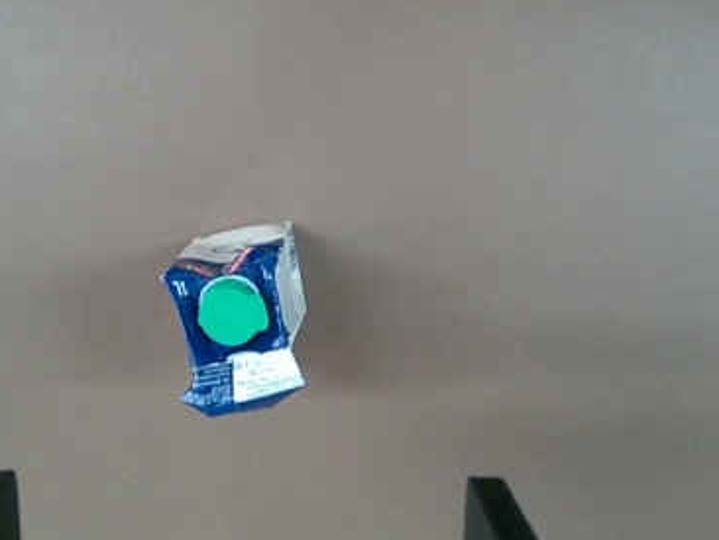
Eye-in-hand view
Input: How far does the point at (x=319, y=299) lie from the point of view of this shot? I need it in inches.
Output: ~22 inches
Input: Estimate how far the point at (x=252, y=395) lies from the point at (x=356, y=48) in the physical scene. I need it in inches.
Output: ~11 inches
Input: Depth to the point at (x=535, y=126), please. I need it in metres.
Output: ~0.56 metres
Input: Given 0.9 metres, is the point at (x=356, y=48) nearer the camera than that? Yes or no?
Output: yes
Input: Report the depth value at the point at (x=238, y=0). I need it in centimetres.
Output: ~53 centimetres
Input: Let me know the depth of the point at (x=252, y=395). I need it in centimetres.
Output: ~38 centimetres
